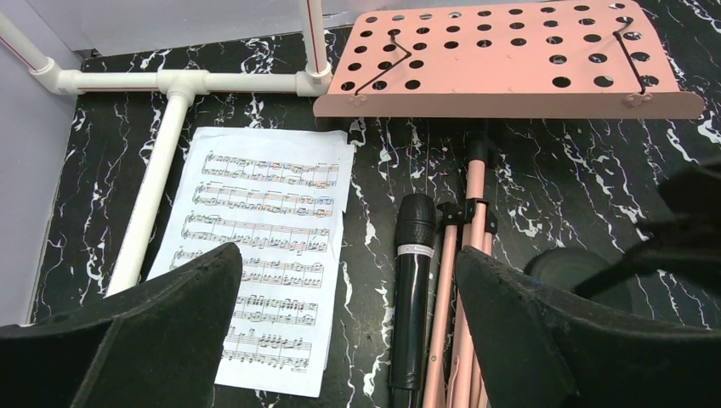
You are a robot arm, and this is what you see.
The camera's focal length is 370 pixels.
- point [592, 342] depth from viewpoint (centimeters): 6.6
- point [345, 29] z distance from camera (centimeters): 58.8
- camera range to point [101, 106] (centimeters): 52.1
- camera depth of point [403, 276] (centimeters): 37.9
